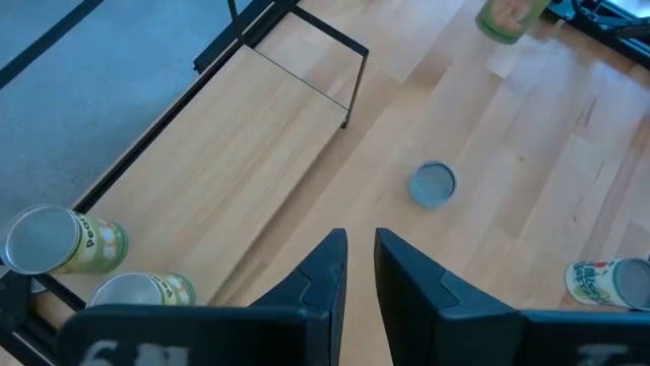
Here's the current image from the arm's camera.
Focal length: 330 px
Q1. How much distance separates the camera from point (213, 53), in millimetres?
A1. Looks like 942 mm.

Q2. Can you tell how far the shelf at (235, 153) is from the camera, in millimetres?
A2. Depth: 459 mm.

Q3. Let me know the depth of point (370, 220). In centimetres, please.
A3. I'd say 49.4 cm.

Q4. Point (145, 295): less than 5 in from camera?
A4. no

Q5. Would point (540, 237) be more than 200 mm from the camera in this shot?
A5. yes

